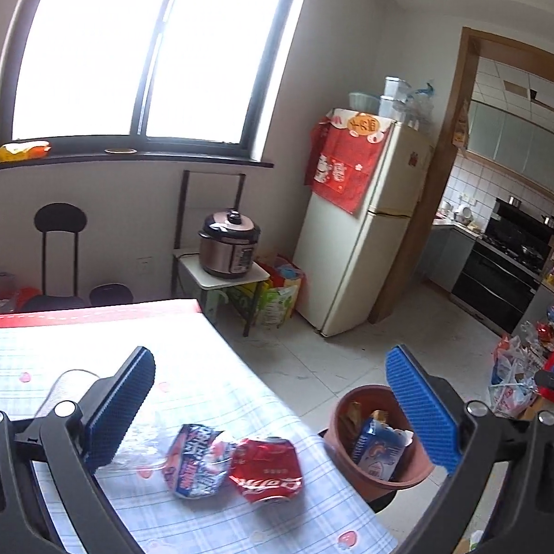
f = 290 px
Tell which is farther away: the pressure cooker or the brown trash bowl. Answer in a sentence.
Measured from the camera, the farther of the pressure cooker and the brown trash bowl is the pressure cooker.
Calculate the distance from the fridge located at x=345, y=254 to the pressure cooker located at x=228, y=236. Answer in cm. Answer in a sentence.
Between the fridge located at x=345, y=254 and the pressure cooker located at x=228, y=236, the distance is 71 centimeters.
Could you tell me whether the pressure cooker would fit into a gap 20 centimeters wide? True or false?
false
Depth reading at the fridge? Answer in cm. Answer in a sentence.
Along the camera's viewing axis, the fridge is 161 centimeters out.
